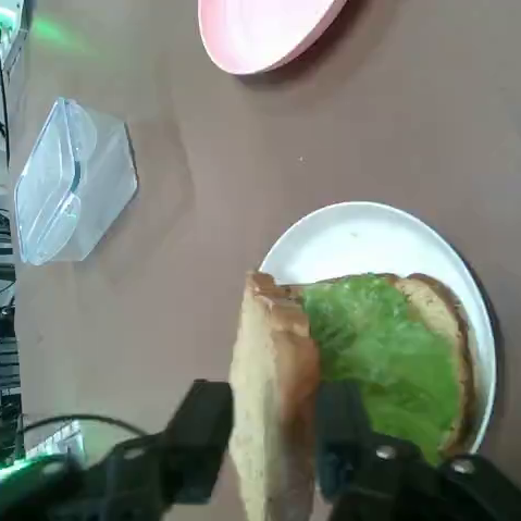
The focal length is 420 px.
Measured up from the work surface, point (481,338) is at 1.6 centimetres.
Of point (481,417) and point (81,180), point (81,180) is higher.
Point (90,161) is 6.1 centimetres above the work surface.
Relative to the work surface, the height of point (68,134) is 7.7 centimetres.
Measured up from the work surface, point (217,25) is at 2.0 centimetres.
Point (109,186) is 2.7 centimetres above the work surface.
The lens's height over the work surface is 23.5 centimetres.
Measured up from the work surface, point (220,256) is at 0.0 centimetres.
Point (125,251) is 0.0 centimetres above the work surface.
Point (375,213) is 1.7 centimetres above the work surface.
